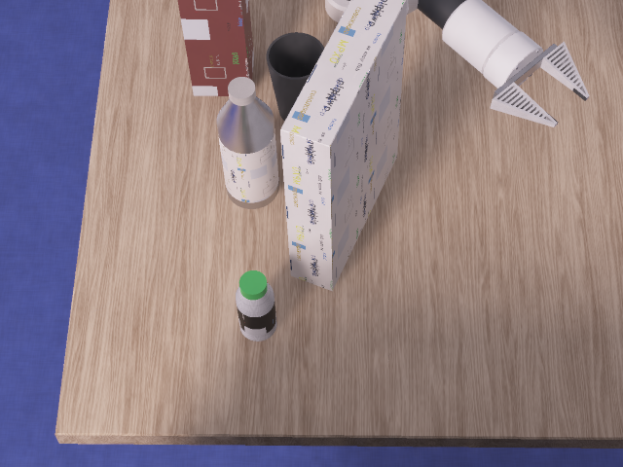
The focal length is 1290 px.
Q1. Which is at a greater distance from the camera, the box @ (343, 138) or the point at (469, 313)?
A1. point at (469, 313)

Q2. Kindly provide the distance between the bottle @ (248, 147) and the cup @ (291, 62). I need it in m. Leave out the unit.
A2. 0.19

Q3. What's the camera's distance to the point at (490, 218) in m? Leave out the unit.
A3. 1.55

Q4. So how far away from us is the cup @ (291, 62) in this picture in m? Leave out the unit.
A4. 1.60

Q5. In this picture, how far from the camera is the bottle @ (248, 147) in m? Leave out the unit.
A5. 1.45

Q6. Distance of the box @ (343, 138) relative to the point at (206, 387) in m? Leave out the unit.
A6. 0.34

